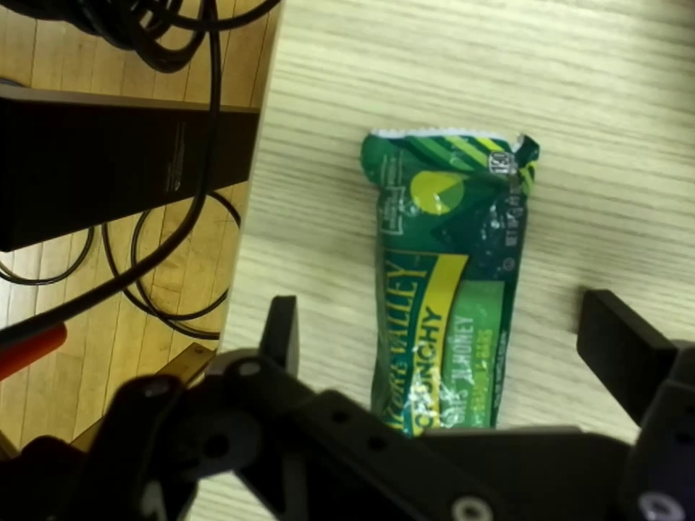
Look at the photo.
Depth reading at the green granola bar at (447, 274)?
Answer: 0.145 metres.
The spot at pixel (250, 327) is how far from the camera?
Answer: 0.185 metres.
Find the depth of the spot at pixel (0, 258).
Answer: 1.075 metres.
Does the spot at pixel (177, 166) fall at a range of less than 0.8 metres from the camera?
Answer: Yes.
